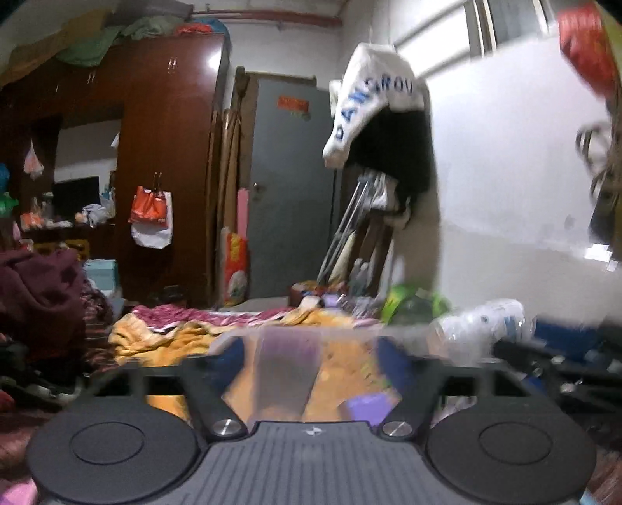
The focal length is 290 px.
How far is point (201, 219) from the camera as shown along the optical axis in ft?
6.800

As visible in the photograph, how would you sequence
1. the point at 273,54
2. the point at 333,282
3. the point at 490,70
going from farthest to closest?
the point at 273,54 → the point at 333,282 → the point at 490,70

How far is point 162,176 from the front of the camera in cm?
191.1

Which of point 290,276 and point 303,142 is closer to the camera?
point 303,142

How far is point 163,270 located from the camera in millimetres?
2092

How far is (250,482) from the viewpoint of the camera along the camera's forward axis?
0.152 ft

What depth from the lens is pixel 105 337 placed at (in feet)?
2.342

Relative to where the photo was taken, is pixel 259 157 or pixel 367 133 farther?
pixel 259 157

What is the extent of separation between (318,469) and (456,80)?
1322mm

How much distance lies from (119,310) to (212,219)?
4.408 ft

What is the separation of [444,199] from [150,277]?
211.7cm

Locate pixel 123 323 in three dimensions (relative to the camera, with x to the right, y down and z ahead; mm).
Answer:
(-739, 186, 964)

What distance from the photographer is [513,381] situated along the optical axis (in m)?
0.072

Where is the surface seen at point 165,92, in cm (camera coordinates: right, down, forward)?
(-113.0, -143.0, 170.7)

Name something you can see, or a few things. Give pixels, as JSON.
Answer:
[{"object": "basket", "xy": [241, 338]}, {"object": "pouch", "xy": [286, 373]}]

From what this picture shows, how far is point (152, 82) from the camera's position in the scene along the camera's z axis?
5.414 ft

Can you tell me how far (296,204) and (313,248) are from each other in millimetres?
439

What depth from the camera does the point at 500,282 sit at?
0.782 metres
